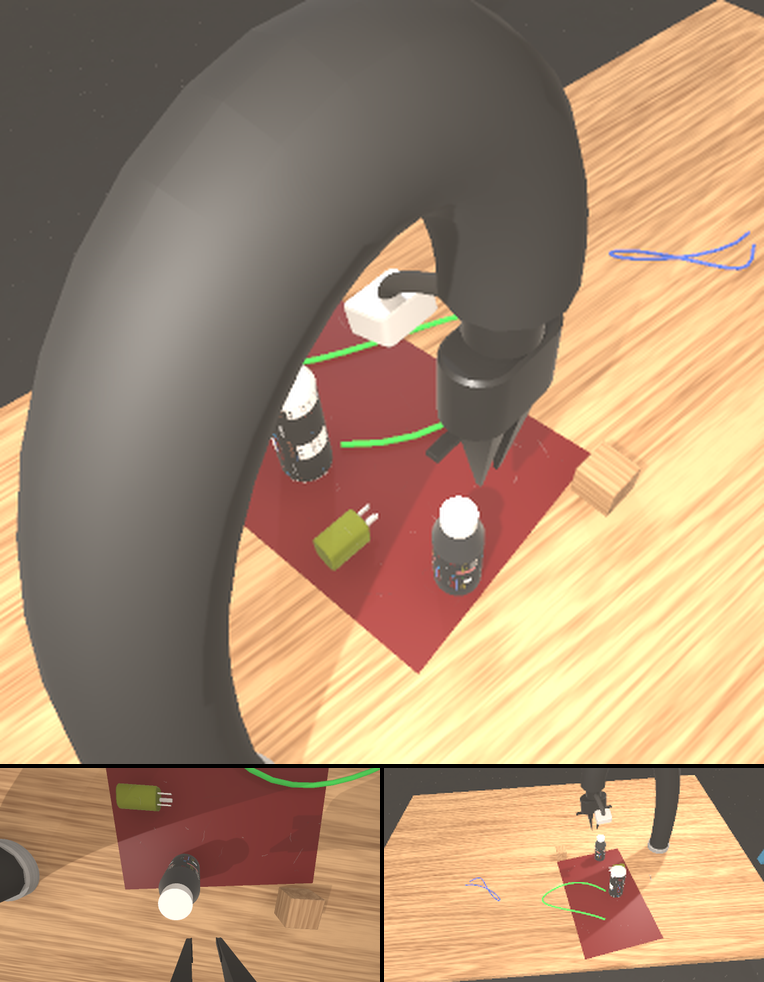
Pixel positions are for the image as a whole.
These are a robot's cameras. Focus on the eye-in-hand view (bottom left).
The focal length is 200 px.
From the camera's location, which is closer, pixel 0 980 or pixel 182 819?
pixel 182 819

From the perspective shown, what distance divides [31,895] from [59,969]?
14.3 cm

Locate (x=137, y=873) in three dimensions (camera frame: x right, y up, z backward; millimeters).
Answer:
(-77, 2, -288)

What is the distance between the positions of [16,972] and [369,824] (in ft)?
1.984

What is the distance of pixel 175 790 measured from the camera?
0.827 ft

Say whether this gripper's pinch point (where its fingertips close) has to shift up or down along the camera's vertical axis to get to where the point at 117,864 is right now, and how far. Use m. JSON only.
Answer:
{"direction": "up", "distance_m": 0.060}

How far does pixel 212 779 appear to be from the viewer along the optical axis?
0.246m

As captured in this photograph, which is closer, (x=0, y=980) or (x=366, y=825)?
(x=366, y=825)

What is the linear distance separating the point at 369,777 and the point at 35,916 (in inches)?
20.05

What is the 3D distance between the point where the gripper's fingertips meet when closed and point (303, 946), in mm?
257

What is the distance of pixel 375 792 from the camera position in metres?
0.243

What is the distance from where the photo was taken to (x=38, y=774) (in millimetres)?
254

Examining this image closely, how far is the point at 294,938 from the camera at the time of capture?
30.9 cm

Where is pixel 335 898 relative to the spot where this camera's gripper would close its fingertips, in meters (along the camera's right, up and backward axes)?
(0.203, 0.009, -0.152)

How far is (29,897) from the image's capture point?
30.7cm

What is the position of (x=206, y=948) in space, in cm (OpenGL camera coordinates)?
(2.8, -12.1, -32.1)

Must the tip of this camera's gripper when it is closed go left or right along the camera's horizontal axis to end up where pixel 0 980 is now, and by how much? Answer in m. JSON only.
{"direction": "left", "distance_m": 0.358}

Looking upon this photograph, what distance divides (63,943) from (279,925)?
35.6cm

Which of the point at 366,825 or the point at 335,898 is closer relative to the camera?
the point at 366,825

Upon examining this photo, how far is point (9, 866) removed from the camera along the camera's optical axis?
0.840 feet

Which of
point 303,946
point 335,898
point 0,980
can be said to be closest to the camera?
point 335,898

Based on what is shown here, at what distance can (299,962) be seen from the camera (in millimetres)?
322

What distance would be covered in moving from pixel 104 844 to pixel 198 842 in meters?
0.133

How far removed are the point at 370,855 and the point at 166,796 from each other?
0.286 metres

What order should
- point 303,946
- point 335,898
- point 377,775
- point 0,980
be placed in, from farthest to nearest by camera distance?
point 0,980 > point 303,946 > point 335,898 > point 377,775

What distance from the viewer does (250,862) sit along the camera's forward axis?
0.276 metres

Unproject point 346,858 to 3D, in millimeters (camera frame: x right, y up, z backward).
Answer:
(214, 23, -269)
